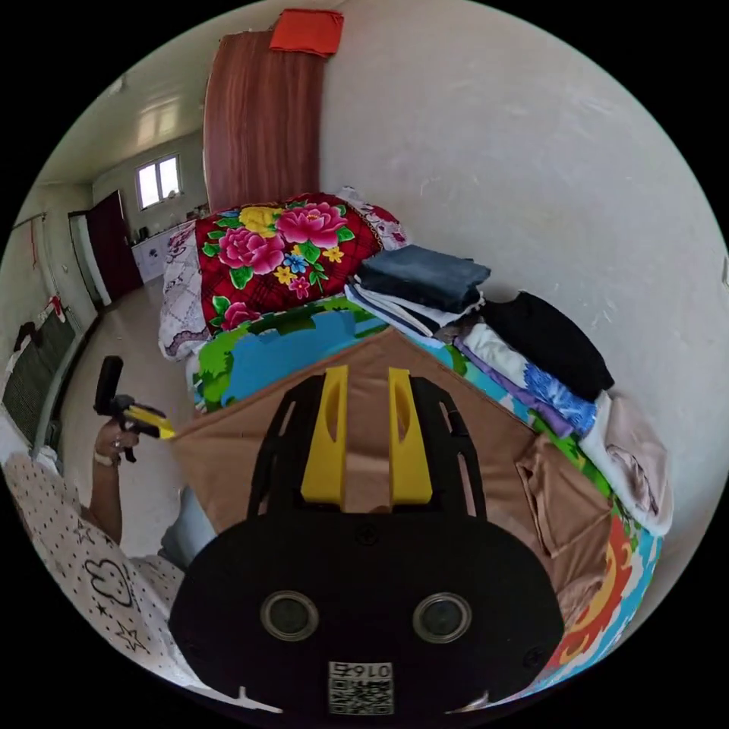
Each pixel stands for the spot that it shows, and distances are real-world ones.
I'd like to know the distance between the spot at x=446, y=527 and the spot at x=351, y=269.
0.838 metres
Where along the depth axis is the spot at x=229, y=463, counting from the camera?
0.343 metres
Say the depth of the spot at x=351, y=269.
0.760 metres
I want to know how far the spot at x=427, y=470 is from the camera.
0.066 metres
